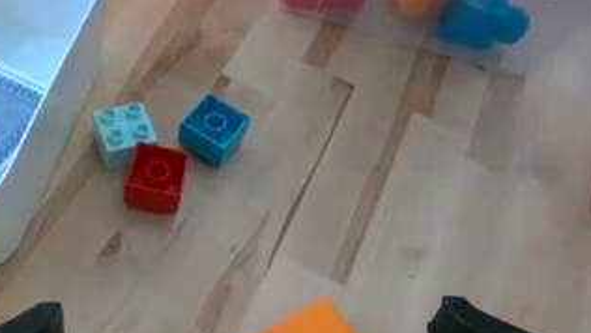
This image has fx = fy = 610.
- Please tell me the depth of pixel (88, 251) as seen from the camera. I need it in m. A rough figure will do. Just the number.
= 0.32
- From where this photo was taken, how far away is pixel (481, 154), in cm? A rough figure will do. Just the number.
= 44
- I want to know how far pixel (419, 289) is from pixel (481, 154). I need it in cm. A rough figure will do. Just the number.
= 12
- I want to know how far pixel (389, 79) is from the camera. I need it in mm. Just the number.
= 465
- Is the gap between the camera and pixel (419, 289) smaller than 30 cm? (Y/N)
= N
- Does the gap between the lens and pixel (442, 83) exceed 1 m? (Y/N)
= N
